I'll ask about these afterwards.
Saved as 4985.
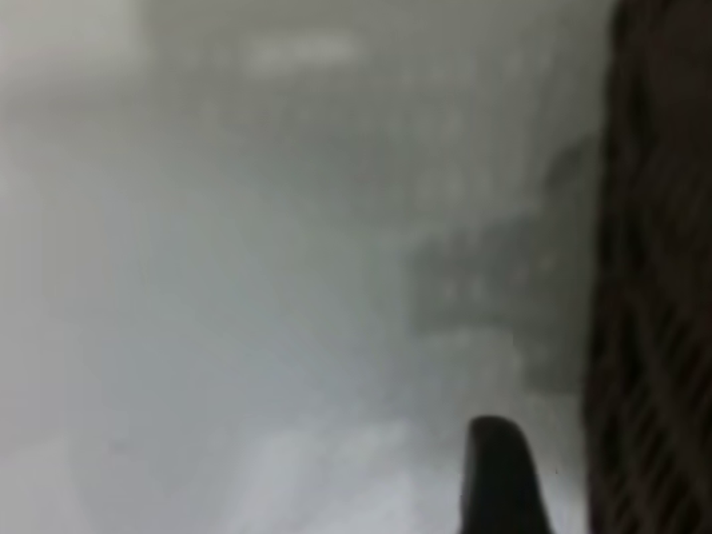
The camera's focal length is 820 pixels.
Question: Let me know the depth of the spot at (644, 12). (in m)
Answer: 0.144 meters

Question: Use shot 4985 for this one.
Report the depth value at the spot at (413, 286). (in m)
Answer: 0.175 meters

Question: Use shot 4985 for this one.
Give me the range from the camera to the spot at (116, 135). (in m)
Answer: 0.151 meters

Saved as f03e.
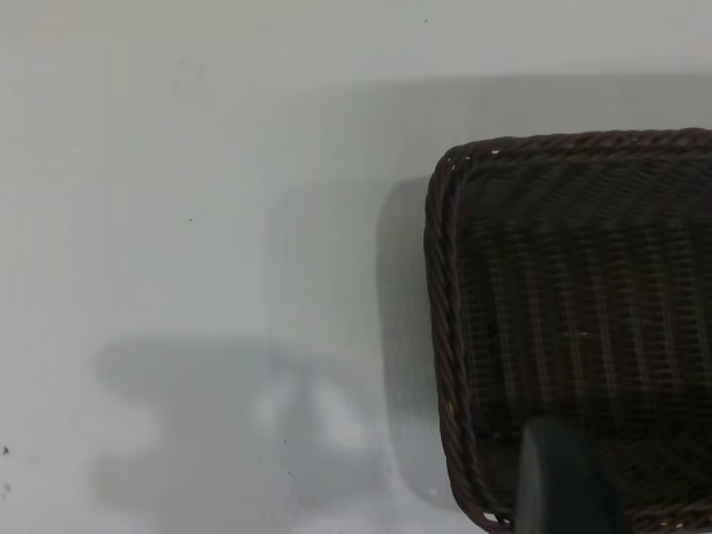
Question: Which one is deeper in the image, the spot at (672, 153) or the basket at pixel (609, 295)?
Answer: the basket at pixel (609, 295)

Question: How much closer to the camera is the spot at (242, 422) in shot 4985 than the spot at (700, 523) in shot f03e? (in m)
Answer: 0.220 meters

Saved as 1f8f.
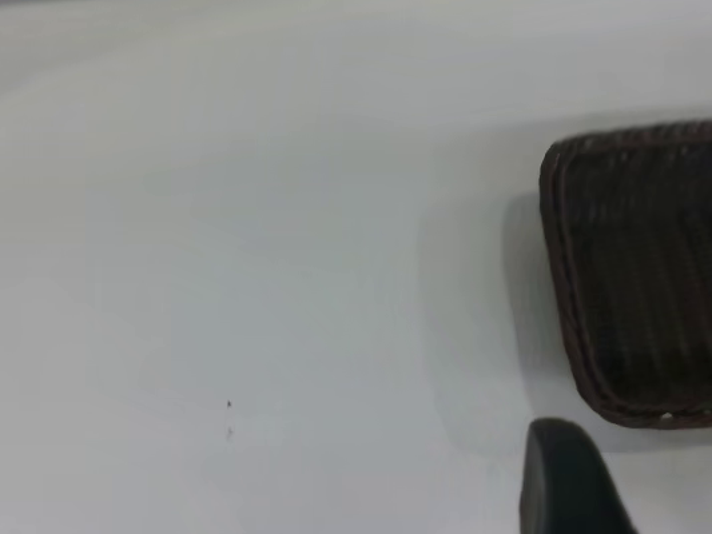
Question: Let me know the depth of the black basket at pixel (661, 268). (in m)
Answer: 0.614 meters

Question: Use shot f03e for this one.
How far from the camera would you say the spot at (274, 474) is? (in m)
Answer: 0.475 meters

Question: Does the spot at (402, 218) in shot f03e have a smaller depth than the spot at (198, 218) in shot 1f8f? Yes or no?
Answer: yes

